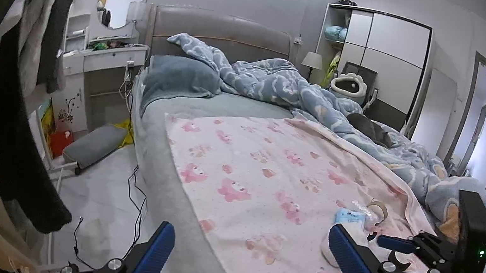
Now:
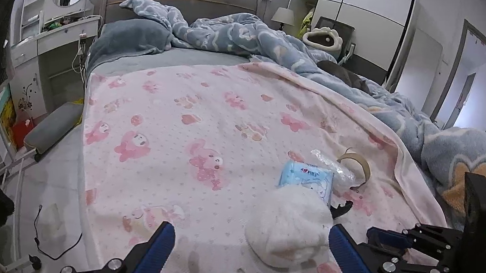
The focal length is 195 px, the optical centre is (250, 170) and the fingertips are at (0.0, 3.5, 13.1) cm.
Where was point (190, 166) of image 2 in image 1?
[281, 209]
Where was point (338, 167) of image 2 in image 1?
[368, 211]
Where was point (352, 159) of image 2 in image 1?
[376, 205]
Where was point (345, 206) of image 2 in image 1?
[372, 235]
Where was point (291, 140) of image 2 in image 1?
[336, 191]
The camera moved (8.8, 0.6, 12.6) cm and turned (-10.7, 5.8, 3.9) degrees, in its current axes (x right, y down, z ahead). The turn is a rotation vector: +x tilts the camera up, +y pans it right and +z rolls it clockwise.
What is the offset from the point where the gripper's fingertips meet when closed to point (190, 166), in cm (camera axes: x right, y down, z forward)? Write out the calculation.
Match in image 1: (281, 209)
Lens distortion: small
Corrected for the turn = (281, 209) rotated by (10.7, -5.8, -3.9) degrees = (262, 170)
Parallax in x = 262 - 190 = 72 px
Pixels from centre = 262 - 250 = 12 px
Depth = (focal length · move right - pixels from centre · move ahead) / parallax = (195 · 8.8 - 12 · 12.6) / 72 = (1716 - 151.2) / 72 = 1564.8 / 72 = 21.7 cm
Right of the camera ≈ -7.0 cm
Down from the camera ≈ -0.4 cm
Offset = (right, down, depth) - fingertips = (-7.0, -0.4, 21.7) - (0.0, 3.5, 13.1) = (-7.0, -3.9, 8.6) cm
Between the fingers? no
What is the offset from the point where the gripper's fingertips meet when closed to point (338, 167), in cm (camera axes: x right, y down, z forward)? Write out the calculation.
Match in image 1: (368, 211)
Lens distortion: too large to triangulate
Depth ≈ 22.7 cm
Right of the camera ≈ 11.0 cm
Down from the camera ≈ -0.3 cm
Offset = (right, down, depth) - fingertips = (11.0, -0.3, 22.7) - (0.0, 3.5, 13.1) = (11.0, -3.8, 9.6) cm
Between the fingers? no
